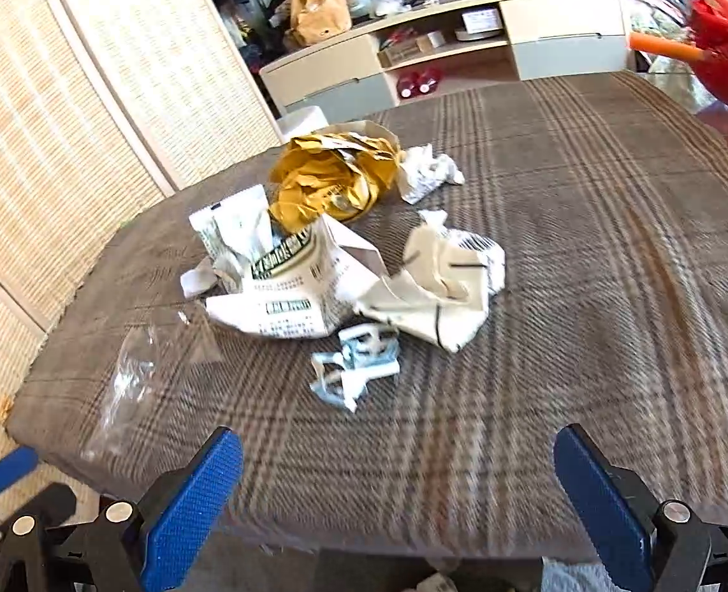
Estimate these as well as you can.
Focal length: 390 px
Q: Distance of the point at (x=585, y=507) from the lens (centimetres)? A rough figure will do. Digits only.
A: 7
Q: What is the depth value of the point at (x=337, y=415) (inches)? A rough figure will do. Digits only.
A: 8
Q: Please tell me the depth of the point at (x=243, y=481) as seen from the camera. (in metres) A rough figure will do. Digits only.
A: 0.19
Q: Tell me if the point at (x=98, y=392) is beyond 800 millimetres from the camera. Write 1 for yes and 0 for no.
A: 0
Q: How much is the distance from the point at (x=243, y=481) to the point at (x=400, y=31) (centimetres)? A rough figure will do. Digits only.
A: 164
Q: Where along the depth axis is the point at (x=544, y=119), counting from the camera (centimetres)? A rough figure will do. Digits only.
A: 35
